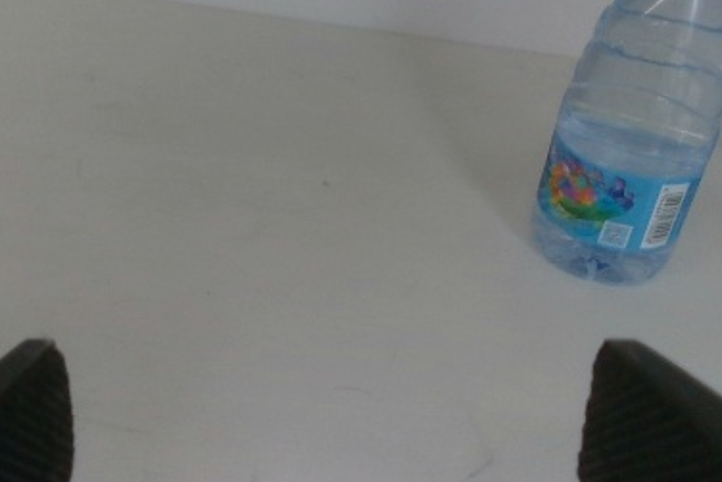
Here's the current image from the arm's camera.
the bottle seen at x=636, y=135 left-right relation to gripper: right
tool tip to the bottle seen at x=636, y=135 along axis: 24.4 cm
